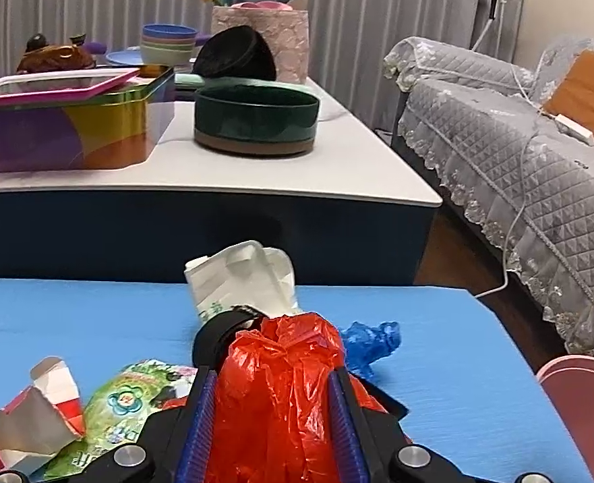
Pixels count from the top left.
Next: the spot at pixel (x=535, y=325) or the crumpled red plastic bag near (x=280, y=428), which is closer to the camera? the crumpled red plastic bag near (x=280, y=428)
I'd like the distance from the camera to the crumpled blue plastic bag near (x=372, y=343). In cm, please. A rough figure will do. roughly 29cm
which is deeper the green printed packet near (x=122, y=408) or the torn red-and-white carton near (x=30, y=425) the green printed packet
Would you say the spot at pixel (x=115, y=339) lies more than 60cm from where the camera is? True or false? false
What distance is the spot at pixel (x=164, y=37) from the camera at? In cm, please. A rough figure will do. roughly 75cm
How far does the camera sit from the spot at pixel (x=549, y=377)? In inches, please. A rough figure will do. roughly 16in
